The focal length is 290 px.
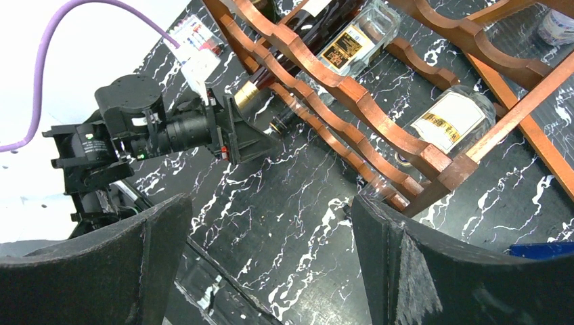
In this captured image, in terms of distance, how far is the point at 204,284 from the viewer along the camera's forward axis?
1.694ft

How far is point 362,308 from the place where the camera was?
0.447m

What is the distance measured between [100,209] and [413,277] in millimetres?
503

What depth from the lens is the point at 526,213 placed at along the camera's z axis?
1.414ft

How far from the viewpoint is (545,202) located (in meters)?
0.429

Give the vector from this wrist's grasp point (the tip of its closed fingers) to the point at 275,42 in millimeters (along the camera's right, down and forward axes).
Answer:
(-6, -152, 170)

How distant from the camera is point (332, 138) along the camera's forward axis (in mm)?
507

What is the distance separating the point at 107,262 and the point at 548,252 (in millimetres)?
442

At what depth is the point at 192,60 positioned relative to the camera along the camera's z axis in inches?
15.41

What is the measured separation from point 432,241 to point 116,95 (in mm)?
352

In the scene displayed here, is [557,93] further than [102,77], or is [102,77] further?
[102,77]

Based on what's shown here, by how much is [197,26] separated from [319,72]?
19.49 inches

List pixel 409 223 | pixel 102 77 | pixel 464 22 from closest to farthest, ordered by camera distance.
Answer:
1. pixel 409 223
2. pixel 464 22
3. pixel 102 77

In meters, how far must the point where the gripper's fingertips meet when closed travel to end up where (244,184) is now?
0.407

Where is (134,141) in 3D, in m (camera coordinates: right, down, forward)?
(-0.191, -0.030, 0.363)

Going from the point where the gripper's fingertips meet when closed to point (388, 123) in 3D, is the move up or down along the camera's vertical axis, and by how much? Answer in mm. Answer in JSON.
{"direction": "up", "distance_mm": 56}

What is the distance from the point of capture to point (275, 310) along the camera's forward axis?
475 mm

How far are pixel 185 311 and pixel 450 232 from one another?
1.506ft

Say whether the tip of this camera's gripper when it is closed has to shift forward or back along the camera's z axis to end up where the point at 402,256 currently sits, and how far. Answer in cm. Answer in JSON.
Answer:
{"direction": "back", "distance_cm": 6.2}

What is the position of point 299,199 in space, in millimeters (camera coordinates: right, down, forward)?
(21, 59, 517)

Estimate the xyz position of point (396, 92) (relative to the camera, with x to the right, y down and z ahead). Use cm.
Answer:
(19.7, -13.2, 53.0)

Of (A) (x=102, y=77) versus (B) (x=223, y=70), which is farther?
(A) (x=102, y=77)

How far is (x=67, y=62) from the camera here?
0.618 m

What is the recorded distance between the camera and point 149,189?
0.595m

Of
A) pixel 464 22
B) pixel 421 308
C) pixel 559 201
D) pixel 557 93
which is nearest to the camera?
pixel 421 308

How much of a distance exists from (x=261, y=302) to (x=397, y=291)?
44.2 centimetres

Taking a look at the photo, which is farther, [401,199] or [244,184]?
[244,184]
